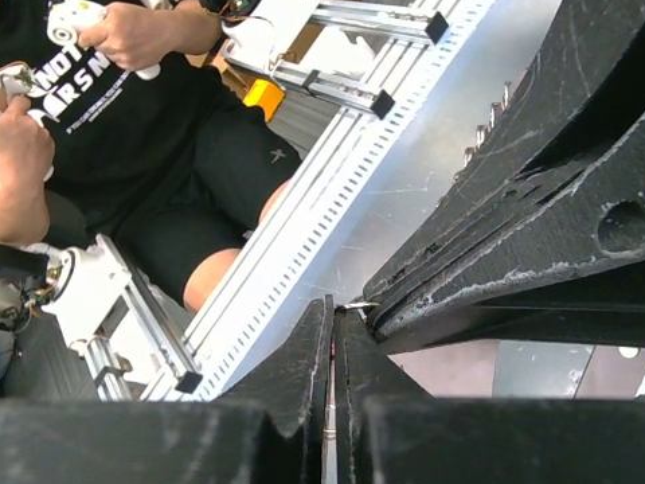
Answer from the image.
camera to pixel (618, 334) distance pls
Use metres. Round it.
I'd say 0.12 metres.

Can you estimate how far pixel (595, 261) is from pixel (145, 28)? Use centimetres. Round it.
I'd say 82 centimetres.

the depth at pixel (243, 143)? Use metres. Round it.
It's about 0.91 metres away.

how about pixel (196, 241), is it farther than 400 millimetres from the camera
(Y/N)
Y

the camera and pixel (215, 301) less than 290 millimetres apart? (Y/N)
N

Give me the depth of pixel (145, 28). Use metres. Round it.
Approximately 0.77 metres.

